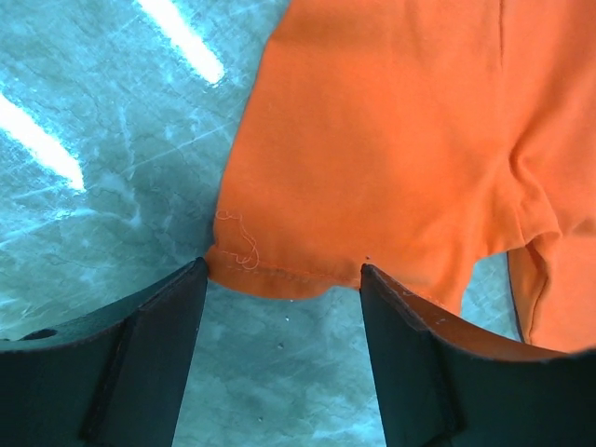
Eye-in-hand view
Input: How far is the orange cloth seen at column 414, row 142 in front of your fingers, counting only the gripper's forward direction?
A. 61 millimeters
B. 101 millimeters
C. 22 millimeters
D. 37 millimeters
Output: A
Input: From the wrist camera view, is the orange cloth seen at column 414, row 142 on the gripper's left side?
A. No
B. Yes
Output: A
